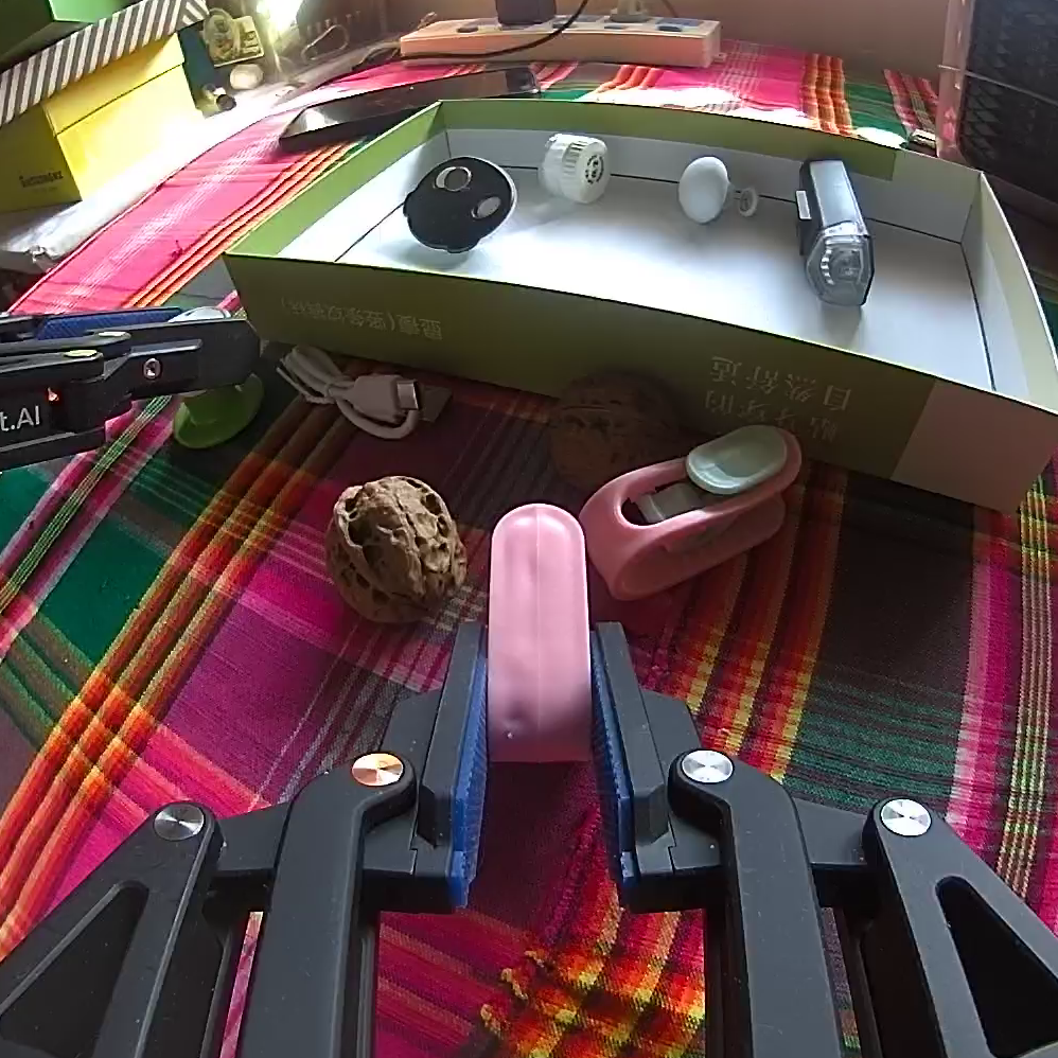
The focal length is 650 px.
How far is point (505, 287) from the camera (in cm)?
15.1
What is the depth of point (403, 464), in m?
0.17
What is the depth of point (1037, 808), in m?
0.09
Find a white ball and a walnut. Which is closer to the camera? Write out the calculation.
White ball: pixel (704, 186), depth ≈ 21.8 cm
Walnut: pixel (391, 540), depth ≈ 12.4 cm
Depths: 12.4 < 21.8
Closer: walnut
